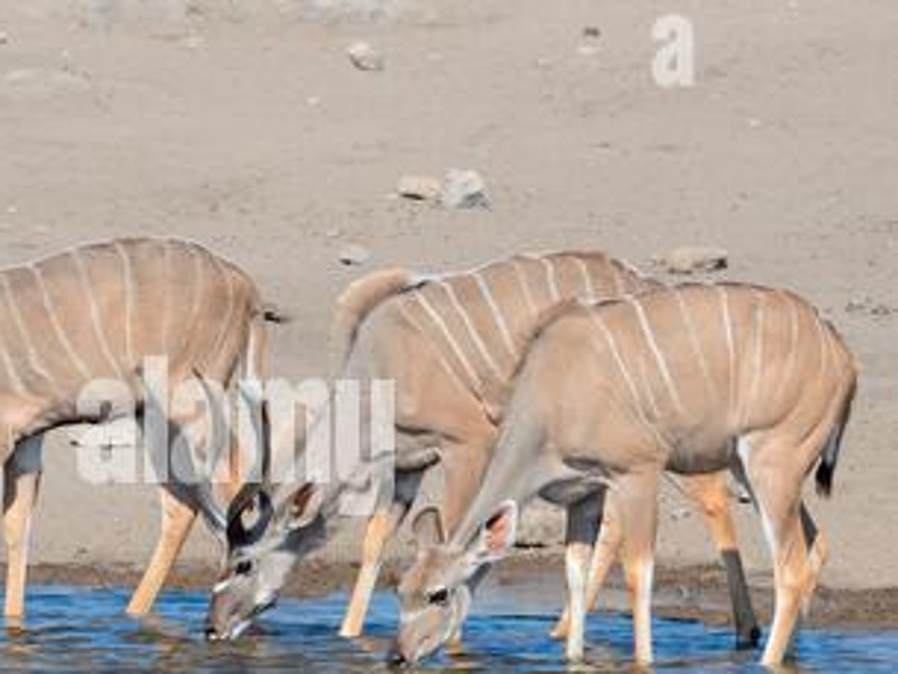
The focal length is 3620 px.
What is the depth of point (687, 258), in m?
18.047
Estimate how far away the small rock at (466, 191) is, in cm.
1937.5
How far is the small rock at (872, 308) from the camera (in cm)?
1748.4
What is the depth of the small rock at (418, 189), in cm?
1951.6
